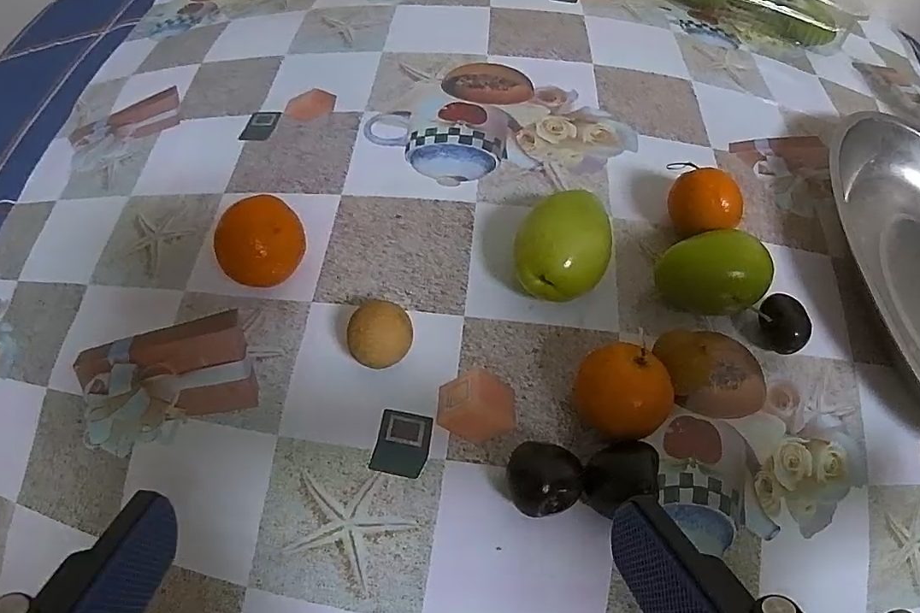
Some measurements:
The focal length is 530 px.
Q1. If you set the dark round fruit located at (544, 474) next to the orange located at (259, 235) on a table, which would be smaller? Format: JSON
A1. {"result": "dark round fruit"}

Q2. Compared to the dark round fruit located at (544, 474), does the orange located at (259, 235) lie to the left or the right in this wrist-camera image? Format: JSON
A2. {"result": "left"}

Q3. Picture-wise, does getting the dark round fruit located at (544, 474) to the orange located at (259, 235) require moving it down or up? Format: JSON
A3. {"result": "up"}

